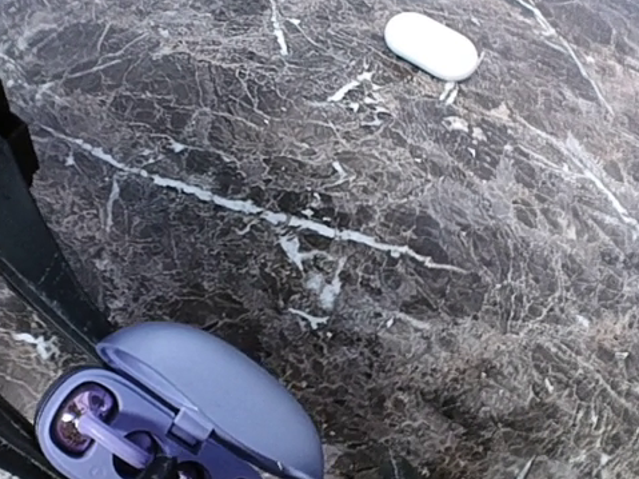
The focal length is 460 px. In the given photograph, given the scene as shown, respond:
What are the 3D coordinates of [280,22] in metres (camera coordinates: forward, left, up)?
(0.314, 0.026, 0.162)

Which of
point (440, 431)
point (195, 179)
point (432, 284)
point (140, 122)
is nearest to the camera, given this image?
point (440, 431)

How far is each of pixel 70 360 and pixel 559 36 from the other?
414 millimetres

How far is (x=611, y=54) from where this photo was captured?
31.6 centimetres

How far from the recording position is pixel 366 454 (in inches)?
7.08

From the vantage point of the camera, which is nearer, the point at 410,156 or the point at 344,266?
the point at 344,266

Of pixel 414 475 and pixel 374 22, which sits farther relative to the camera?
pixel 374 22

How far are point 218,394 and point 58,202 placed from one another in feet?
0.688

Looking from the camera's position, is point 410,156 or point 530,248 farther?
point 410,156

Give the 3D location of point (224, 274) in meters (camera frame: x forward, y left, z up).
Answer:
(0.218, 0.046, -0.017)

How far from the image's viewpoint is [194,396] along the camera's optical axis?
82mm

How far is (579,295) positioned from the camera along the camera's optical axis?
0.707 ft

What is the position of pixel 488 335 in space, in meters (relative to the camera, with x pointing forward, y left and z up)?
(0.205, -0.081, -0.045)

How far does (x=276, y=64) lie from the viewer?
0.290 m

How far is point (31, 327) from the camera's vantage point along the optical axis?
20.1 centimetres

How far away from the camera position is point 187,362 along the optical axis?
0.083 metres

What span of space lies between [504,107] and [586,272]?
11.9 cm

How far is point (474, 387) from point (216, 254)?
0.457 feet

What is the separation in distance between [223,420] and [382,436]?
0.395 ft

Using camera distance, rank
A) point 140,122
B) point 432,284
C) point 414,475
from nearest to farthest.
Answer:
point 414,475, point 432,284, point 140,122

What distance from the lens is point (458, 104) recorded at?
27.5cm

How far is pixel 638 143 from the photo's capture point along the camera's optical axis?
0.882 ft

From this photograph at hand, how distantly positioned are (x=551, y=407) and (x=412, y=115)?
18.2 centimetres
